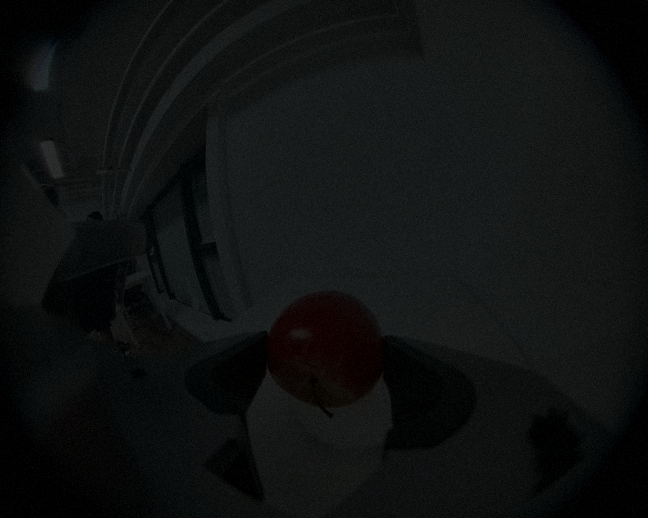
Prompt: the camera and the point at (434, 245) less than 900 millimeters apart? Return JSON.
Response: {"result": true}

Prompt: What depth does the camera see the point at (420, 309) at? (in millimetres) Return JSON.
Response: {"result_mm": 308}

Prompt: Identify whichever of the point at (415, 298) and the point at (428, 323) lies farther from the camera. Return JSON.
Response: {"result": "point at (415, 298)"}

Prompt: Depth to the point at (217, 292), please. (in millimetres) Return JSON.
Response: {"result_mm": 1337}

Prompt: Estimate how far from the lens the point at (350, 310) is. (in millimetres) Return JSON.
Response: {"result_mm": 75}

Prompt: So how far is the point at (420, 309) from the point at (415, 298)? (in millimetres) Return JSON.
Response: {"result_mm": 45}

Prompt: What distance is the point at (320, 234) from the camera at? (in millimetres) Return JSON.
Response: {"result_mm": 541}

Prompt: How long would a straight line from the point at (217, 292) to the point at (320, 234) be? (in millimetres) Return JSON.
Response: {"result_mm": 1411}

